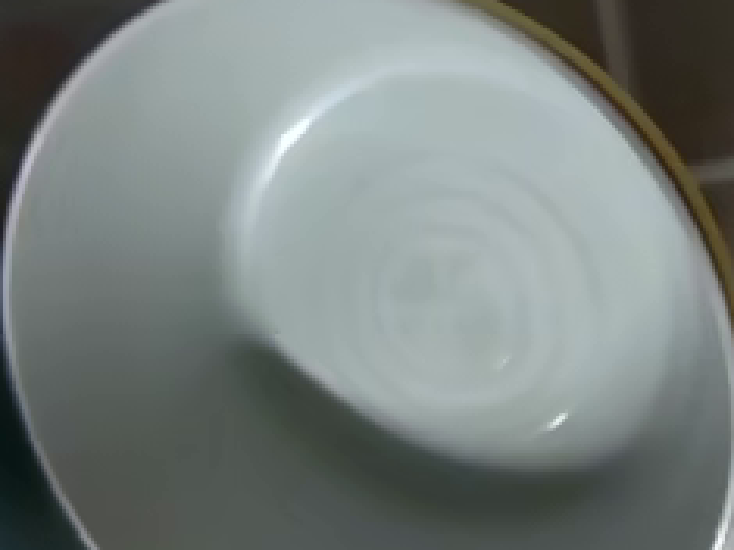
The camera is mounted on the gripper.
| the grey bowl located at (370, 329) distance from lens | 20 cm |
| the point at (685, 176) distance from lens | 18 cm |
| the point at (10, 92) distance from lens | 25 cm |
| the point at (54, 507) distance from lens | 19 cm |
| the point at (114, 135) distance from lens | 16 cm |
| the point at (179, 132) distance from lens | 17 cm |
